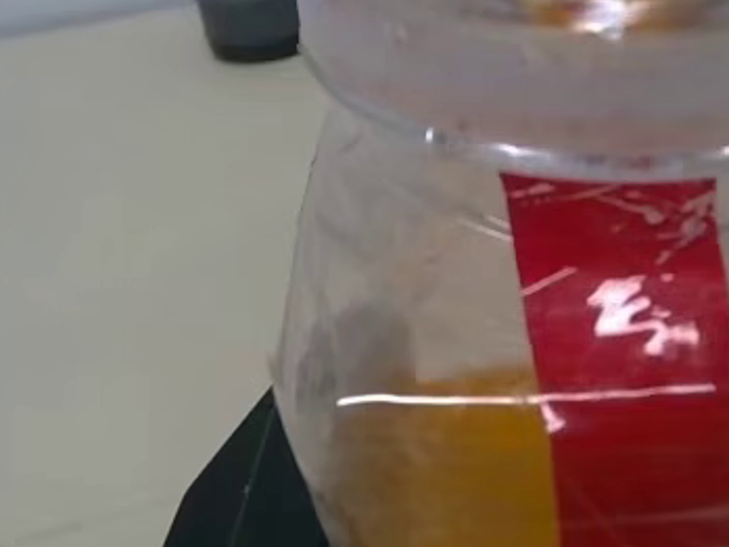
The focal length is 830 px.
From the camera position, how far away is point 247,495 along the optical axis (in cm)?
6.9

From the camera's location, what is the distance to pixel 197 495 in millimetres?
72

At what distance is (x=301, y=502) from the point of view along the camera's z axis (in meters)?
0.067

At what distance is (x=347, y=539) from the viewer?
0.066 m

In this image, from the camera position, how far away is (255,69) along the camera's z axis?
42.1cm

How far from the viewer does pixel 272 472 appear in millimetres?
70

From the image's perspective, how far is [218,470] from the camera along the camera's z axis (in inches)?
2.90
